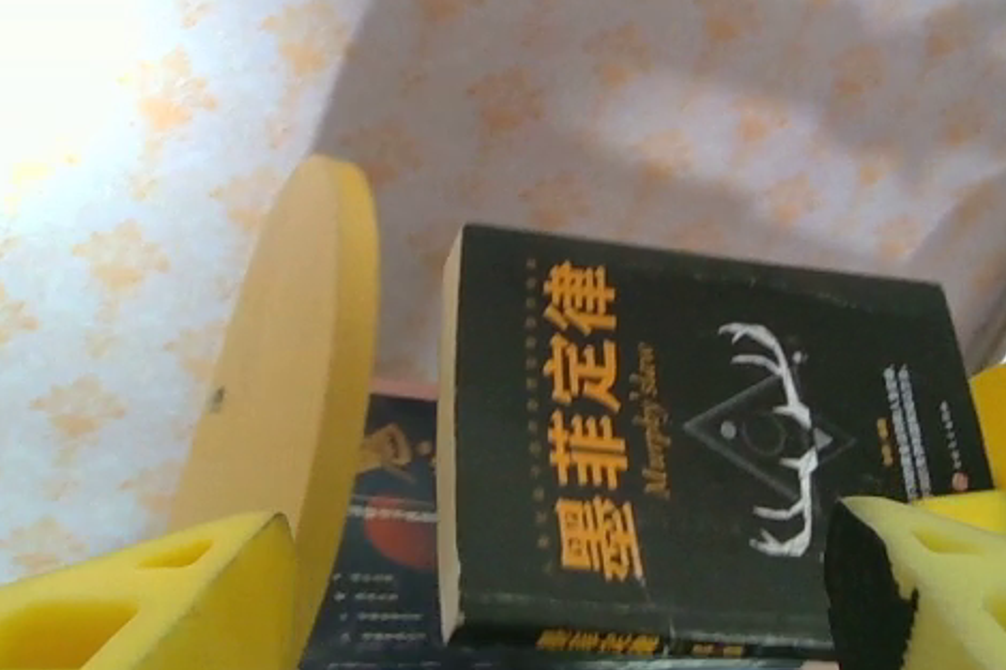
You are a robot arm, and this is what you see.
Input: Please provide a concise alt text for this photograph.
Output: Yellow gripper fingers are positioned near books and a pale wooden object with a rounded end, against a floral-patterned surface.
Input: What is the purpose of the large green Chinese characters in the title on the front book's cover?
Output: The large Chinese characters are yellow-orange rather than green, and they form the book's title.
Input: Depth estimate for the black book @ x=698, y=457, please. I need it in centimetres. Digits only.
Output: 29
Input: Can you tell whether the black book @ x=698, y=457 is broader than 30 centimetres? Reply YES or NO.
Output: NO
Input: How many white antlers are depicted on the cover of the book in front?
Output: Two white antlers are depicted on the cover.
